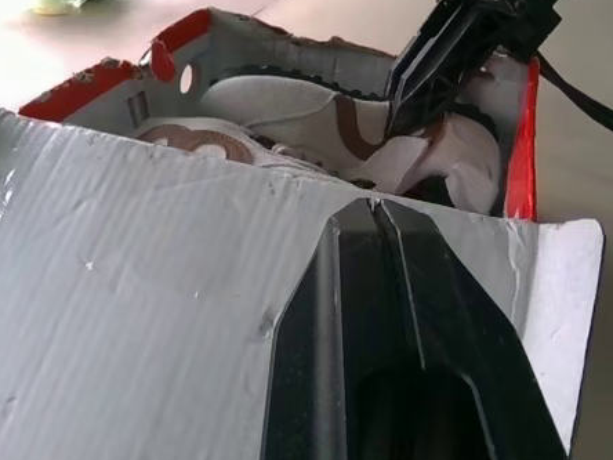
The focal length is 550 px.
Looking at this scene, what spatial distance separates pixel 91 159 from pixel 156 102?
0.273 feet

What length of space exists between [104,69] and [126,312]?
0.12m

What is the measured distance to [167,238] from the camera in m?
0.16

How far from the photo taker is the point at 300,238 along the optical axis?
154 mm

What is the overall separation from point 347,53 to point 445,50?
0.06m

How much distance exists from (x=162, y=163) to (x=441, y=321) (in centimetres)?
12.7

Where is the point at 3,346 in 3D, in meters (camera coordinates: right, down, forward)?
(-0.087, 0.033, 0.159)

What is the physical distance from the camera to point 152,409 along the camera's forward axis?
0.14 metres

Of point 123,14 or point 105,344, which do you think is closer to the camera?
point 105,344

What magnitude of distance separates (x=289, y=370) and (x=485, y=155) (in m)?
0.19

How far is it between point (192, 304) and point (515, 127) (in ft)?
0.56

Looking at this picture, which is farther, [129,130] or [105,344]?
[129,130]

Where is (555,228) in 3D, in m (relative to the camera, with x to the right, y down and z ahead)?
(0.067, 0.000, 0.142)

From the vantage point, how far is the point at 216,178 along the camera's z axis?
0.17 metres

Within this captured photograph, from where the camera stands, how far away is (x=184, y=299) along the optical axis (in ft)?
0.50

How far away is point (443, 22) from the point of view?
0.780ft

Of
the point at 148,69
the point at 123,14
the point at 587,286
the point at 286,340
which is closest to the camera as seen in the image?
the point at 286,340

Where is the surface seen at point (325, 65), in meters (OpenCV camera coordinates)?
(0.009, -0.086, 0.278)

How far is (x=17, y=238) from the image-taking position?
0.557 ft

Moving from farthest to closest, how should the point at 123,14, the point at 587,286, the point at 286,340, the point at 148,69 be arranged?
the point at 123,14 → the point at 148,69 → the point at 587,286 → the point at 286,340

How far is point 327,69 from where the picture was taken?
0.28 meters

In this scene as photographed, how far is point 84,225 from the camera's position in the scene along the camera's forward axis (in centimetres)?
16.7

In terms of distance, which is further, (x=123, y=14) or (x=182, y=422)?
(x=123, y=14)
